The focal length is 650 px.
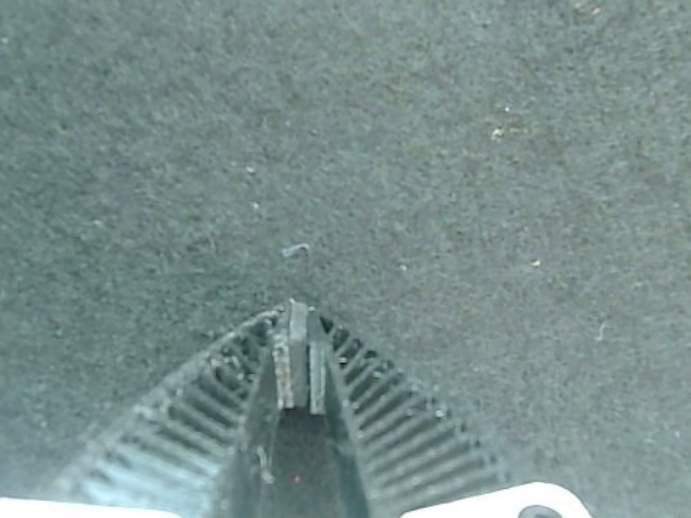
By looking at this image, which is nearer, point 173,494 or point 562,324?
point 173,494

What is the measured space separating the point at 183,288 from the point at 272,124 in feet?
0.118

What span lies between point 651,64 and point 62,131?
11.0cm

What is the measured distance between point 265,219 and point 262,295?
0.015 m

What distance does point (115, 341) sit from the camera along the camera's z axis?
12.8 cm

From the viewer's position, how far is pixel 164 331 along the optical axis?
0.420ft

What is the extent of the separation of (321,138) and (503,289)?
45 mm

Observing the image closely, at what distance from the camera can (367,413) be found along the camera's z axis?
9.8 cm

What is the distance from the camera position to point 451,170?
0.123 meters

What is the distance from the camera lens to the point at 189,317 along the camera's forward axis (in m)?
0.128

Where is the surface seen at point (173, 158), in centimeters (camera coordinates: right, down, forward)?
(-3.2, -1.9, 12.2)

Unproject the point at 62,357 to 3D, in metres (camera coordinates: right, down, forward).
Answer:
(-0.055, 0.019, 0.128)

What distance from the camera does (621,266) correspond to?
125 millimetres

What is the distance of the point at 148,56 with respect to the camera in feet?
0.390

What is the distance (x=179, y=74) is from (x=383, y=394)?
0.069 metres

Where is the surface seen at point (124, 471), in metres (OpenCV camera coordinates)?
(-0.028, 0.027, 0.084)

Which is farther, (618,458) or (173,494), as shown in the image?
(618,458)

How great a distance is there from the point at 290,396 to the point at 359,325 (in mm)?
19

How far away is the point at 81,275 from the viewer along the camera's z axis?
0.126 meters

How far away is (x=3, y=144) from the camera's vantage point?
0.121m
